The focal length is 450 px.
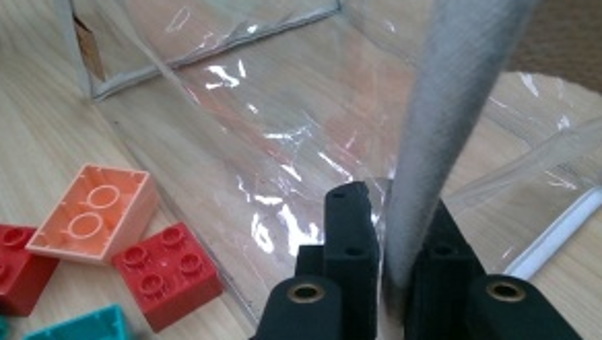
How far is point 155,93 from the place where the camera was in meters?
0.292

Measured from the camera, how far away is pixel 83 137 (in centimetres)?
26.6

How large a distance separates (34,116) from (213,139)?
0.109 meters

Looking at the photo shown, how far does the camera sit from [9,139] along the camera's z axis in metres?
0.266

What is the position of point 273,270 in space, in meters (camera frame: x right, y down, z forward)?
(-0.012, 0.046, 0.205)

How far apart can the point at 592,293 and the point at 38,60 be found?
36.1 cm

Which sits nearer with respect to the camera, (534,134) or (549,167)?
(549,167)

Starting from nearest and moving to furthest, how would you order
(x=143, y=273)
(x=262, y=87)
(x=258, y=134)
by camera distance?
(x=143, y=273), (x=258, y=134), (x=262, y=87)

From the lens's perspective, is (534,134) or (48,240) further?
(534,134)

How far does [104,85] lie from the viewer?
28.9 cm

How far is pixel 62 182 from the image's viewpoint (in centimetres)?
24.2

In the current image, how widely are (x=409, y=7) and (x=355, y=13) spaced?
49 millimetres

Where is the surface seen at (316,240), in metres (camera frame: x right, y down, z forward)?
(0.008, 0.034, 0.216)

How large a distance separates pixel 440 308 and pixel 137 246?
147mm

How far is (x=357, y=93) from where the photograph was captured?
0.296 m

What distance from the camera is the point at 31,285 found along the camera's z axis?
19.1 centimetres

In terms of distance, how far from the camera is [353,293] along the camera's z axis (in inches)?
2.94

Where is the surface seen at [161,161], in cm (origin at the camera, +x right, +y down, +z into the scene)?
(-7.5, -0.4, 25.2)

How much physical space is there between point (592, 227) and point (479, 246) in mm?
66

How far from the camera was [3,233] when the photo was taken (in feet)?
0.637

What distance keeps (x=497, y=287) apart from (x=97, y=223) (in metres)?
0.175

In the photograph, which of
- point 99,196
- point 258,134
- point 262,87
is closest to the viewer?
point 99,196

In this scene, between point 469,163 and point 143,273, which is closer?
point 143,273
